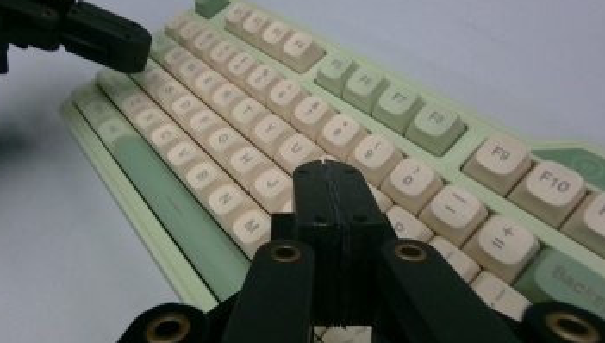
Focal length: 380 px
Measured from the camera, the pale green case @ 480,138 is 0.154 m away.
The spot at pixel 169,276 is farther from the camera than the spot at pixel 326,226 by 0.076 m.
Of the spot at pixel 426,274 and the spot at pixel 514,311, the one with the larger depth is the spot at pixel 514,311.
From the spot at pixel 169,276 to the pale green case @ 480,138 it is 0.139 m.
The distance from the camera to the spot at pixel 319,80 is 0.189 m.
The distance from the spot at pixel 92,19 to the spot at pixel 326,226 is 0.176 m.
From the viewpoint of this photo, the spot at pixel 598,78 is 0.199 m away.
